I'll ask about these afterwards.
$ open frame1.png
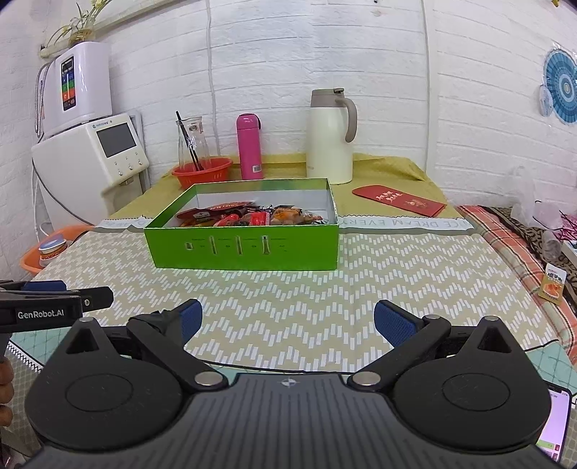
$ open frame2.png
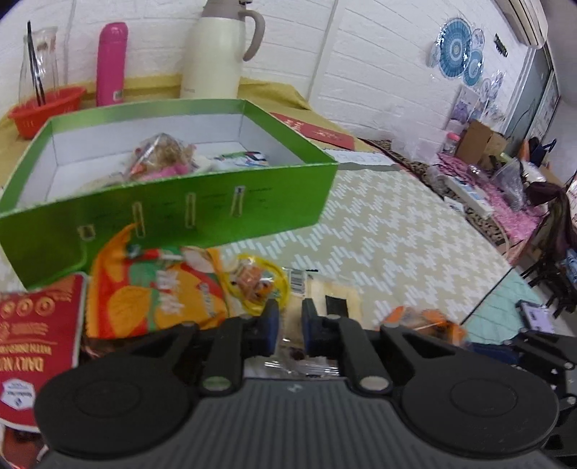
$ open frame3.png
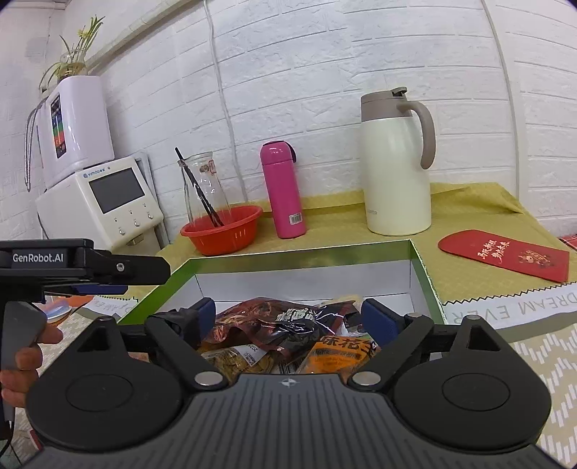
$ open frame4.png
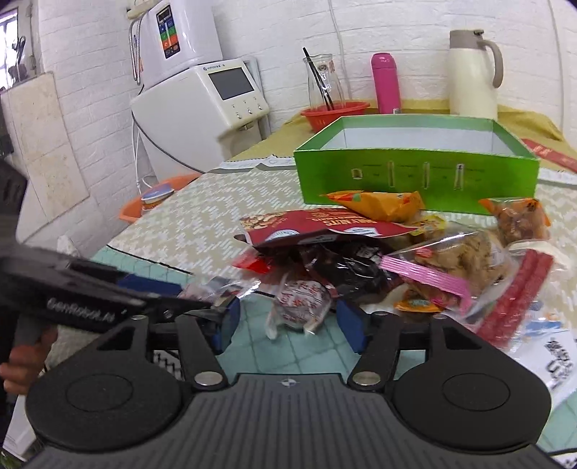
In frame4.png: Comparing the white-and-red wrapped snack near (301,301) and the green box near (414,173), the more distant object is the green box.
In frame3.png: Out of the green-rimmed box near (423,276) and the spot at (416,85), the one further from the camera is the spot at (416,85).
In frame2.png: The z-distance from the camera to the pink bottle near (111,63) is 34.2 cm.
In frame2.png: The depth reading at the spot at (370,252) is 25.9 cm.
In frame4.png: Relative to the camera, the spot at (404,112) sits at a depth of 64.8 cm.
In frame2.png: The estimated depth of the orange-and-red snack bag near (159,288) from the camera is 13.9 cm.
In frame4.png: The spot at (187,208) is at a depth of 42.4 cm.
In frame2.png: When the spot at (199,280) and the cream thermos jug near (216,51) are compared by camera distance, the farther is the cream thermos jug near (216,51).
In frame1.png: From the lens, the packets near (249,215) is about 39.2 cm away.
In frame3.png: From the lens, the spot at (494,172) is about 46.5 cm away.
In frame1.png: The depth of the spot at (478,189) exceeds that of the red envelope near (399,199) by 18.1 cm.
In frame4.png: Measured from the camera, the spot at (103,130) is 80.2 cm away.
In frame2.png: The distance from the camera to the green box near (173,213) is 16.8 cm.
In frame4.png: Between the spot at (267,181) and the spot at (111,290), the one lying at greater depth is the spot at (267,181).
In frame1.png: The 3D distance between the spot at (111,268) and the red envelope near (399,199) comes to 61.5 cm.
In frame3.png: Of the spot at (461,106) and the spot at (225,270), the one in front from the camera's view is the spot at (225,270).
